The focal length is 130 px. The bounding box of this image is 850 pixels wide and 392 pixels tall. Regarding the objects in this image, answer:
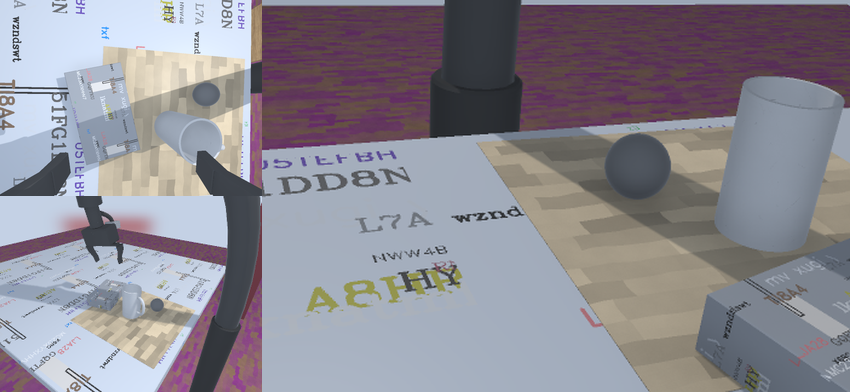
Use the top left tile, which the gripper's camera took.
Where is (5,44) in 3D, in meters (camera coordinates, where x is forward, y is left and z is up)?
(0.240, 0.233, 0.099)

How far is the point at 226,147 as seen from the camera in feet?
1.00

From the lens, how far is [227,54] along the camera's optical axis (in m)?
0.30

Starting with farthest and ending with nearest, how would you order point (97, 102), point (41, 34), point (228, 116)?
point (228, 116) → point (41, 34) → point (97, 102)

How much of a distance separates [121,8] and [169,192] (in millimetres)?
408

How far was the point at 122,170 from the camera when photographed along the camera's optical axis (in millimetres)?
271

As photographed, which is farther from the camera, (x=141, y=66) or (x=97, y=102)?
(x=141, y=66)

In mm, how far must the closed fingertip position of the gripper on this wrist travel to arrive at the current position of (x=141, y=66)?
211

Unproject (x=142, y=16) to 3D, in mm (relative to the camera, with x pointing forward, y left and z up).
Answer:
(276, -25, 173)

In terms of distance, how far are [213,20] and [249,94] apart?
197 mm

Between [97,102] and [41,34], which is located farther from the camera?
[41,34]

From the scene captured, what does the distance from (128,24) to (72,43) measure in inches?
4.71

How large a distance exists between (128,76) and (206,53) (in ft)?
0.62

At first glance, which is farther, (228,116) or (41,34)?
(228,116)

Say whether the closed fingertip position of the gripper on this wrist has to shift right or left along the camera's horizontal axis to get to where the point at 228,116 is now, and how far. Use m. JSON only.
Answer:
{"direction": "right", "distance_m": 0.228}

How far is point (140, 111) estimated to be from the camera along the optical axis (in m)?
0.28

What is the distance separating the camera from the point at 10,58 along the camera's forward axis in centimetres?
24.2

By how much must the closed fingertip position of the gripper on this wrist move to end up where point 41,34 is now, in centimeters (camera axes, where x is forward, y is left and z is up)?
(14.8, 17.2, 17.2)

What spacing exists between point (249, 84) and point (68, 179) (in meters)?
0.46

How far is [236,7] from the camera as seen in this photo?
0.31 metres

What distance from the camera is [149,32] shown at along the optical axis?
0.28 meters

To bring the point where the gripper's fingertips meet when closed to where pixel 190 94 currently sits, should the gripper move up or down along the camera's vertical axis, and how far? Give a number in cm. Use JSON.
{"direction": "up", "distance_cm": 5.8}

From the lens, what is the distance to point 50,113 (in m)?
0.25

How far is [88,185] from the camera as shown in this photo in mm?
262

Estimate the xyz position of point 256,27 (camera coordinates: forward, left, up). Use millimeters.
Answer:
(1314, -1271, 717)

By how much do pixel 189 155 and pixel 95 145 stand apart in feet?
0.52

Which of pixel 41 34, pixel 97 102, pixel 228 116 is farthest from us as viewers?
pixel 228 116
